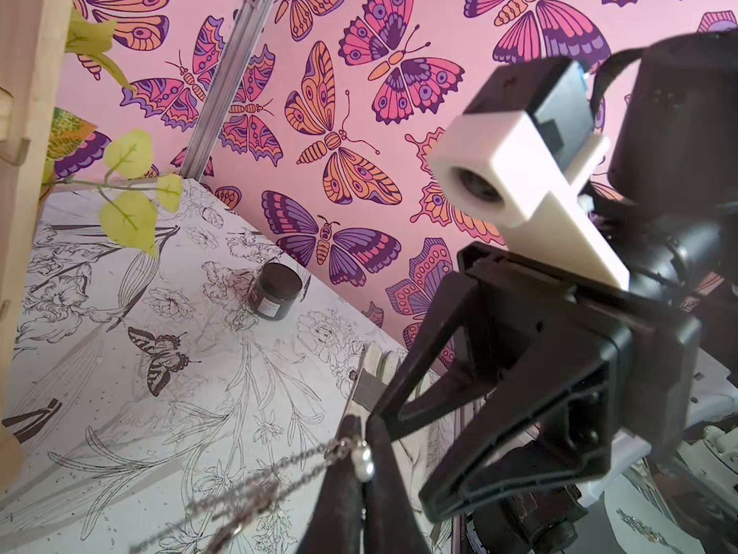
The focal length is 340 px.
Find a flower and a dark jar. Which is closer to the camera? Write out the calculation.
Flower: pixel (167, 301), depth ≈ 47.2 cm
Dark jar: pixel (276, 286), depth ≈ 53.8 cm
Depths: 47.2 < 53.8
Closer to the camera: flower
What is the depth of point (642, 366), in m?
0.126
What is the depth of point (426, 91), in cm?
63.2
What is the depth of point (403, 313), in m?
0.746
